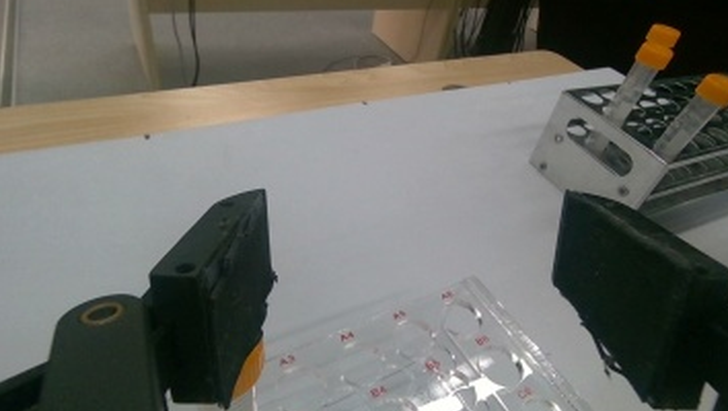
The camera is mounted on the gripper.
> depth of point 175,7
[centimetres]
It's roughly 135.4 cm from the lens.
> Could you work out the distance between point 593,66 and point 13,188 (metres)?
1.416 m or so.
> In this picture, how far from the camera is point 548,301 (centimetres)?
I'd estimate 28.9 cm.
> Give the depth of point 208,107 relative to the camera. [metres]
I'd estimate 0.432 m.
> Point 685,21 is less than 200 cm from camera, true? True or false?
true
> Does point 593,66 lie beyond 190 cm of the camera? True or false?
false
